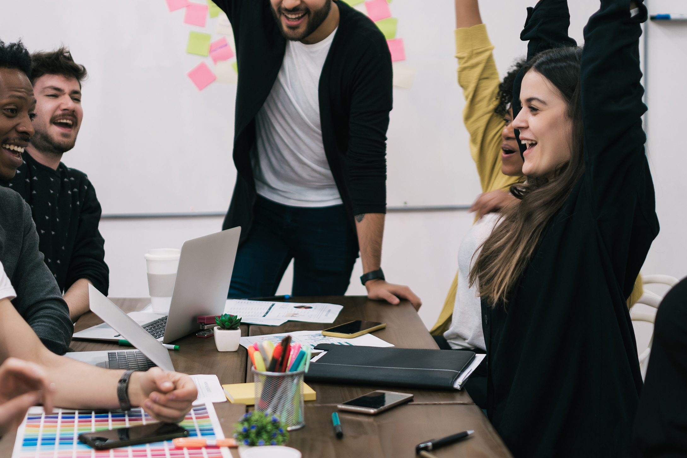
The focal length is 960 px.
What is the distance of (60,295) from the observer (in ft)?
7.04

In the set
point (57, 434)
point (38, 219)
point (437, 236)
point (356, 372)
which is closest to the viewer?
point (57, 434)

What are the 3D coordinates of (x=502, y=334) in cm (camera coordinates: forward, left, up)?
(199, -32, -22)

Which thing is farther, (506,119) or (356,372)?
(506,119)

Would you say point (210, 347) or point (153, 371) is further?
point (210, 347)

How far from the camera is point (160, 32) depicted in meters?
3.95

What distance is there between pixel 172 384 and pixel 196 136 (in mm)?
2582

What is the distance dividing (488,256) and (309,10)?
1.24 meters

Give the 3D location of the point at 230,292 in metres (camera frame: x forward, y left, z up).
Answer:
(3.14, 0.37, -0.21)

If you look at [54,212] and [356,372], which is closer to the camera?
[356,372]

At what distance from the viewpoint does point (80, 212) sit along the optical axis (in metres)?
2.85

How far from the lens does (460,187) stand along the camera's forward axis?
161 inches

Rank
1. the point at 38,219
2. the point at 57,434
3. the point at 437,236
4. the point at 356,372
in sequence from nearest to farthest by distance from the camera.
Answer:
the point at 57,434 → the point at 356,372 → the point at 38,219 → the point at 437,236

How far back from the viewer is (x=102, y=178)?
398 cm

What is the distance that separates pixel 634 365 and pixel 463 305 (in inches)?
20.4

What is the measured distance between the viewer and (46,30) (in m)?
3.92

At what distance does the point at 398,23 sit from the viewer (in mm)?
3983

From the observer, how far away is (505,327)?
198 cm

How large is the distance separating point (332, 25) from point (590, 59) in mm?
1507

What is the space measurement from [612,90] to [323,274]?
1618 millimetres

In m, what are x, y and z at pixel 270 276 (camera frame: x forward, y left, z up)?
(3.16, 0.24, -0.16)

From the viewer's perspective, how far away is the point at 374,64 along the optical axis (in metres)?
3.07

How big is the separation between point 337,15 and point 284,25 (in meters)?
0.22
